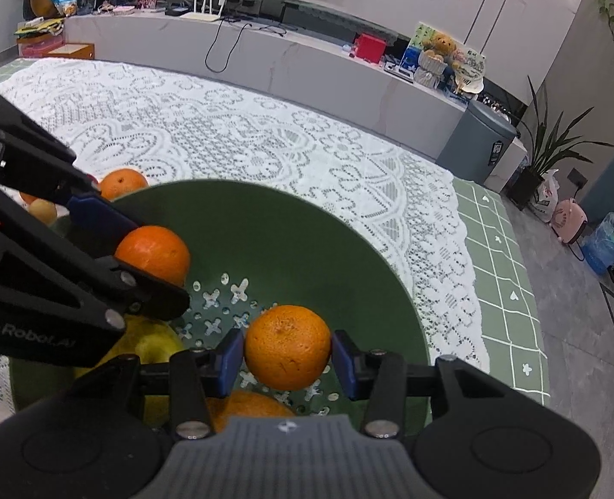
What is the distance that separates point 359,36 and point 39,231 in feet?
5.853

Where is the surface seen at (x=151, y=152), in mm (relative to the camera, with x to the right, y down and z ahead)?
(-170, -110, 317)

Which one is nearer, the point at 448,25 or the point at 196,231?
the point at 196,231

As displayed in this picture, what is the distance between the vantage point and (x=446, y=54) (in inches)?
50.33

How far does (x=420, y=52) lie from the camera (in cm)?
133.3

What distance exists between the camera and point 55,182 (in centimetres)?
11.0

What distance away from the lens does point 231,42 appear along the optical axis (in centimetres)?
129.1

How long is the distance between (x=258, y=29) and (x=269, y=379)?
1.606 metres

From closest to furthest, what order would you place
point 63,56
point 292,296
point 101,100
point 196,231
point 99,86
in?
point 196,231, point 292,296, point 101,100, point 99,86, point 63,56

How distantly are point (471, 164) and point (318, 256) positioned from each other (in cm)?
130.6

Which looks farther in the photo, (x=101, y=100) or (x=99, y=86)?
(x=99, y=86)

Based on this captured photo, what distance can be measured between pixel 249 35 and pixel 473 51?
1115mm

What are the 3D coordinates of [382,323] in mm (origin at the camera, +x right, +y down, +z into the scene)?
(43, 42, 176)

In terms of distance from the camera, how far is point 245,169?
1.098 ft

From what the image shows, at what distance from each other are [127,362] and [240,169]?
280mm

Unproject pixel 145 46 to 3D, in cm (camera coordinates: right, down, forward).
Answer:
(-85.7, -112.3, 133.8)

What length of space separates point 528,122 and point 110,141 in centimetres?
192.5

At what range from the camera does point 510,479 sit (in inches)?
1.40

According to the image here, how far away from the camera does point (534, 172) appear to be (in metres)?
1.405

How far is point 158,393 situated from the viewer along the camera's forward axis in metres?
0.083

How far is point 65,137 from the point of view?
0.976 ft

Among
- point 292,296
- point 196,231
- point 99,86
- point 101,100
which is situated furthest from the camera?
point 99,86

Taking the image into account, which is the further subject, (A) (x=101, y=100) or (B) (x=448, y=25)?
(B) (x=448, y=25)
